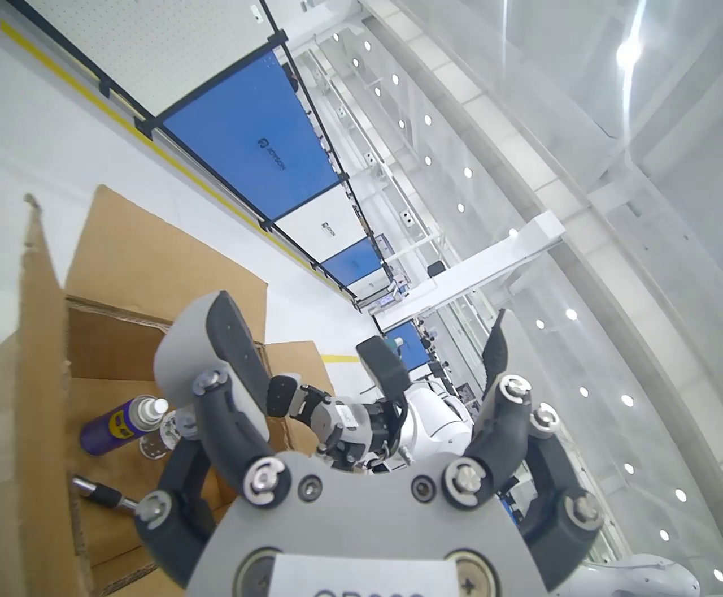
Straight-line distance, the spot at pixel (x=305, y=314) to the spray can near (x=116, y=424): 2.8 m.
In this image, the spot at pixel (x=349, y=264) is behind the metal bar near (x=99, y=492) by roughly 4.5 m.
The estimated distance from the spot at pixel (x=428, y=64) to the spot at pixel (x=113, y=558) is 8.7 m.
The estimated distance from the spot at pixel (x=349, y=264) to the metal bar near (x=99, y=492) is 4.6 m.
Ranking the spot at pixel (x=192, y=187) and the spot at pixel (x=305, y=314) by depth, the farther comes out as the spot at pixel (x=305, y=314).
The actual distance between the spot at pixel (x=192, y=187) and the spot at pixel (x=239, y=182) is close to 0.5 m.
